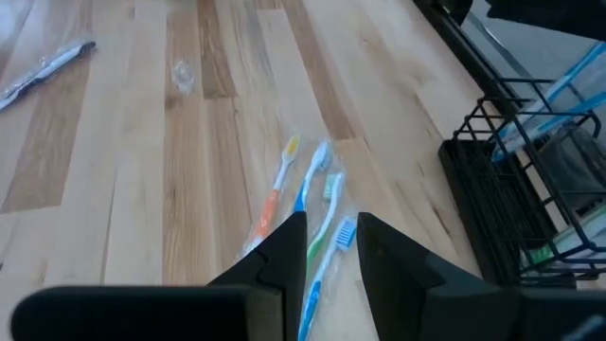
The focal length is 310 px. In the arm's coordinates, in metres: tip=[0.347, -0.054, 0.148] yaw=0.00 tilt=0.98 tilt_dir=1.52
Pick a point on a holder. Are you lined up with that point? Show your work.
Holder: pixel (502, 199)
Going straight down, the gripper lands at: (300, 314)
Error right in the picture ≈ 0.193 m
Error up in the picture ≈ 0.102 m
Picture right, in the arm's axes = (cos(yaw), sin(yaw)) = (cos(0.00), sin(0.00)) = (1.000, 0.000)
Picture up, in the arm's axes = (-sin(yaw), cos(yaw)) = (0.000, 1.000)
Move = error right × picture right + error up × picture up = 0.193 × (1.000, 0.000) + 0.102 × (0.000, 1.000) = (0.193, 0.102) m
Target = tip + move = (0.347, -0.054) + (0.193, 0.102) = (0.540, 0.048) m
Length of the move = √(0.193² + 0.102²) = 0.218 m
Lined up (within 0.02 m)? 0.218 ≥ 0.02, so no
